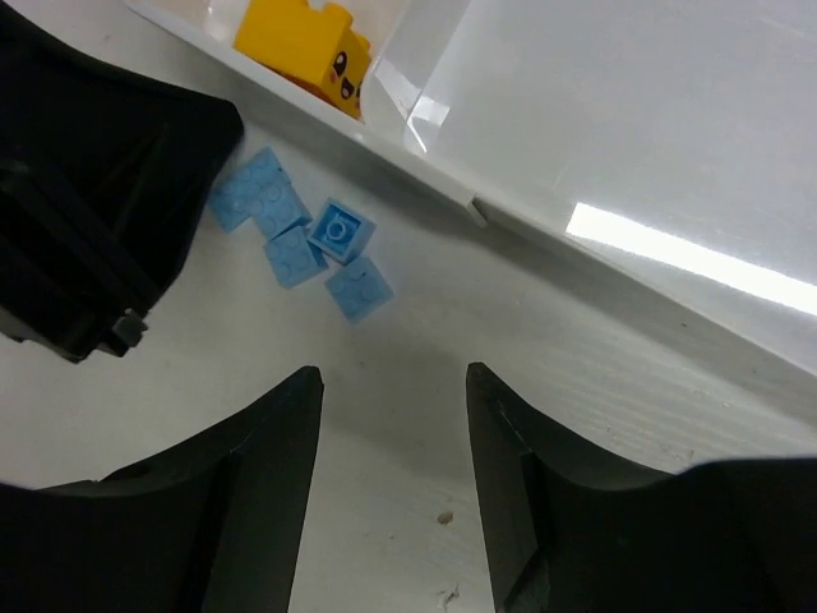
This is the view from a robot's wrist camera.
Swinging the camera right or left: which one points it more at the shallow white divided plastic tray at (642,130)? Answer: Right.
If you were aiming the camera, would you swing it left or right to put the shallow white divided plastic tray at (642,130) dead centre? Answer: Right.
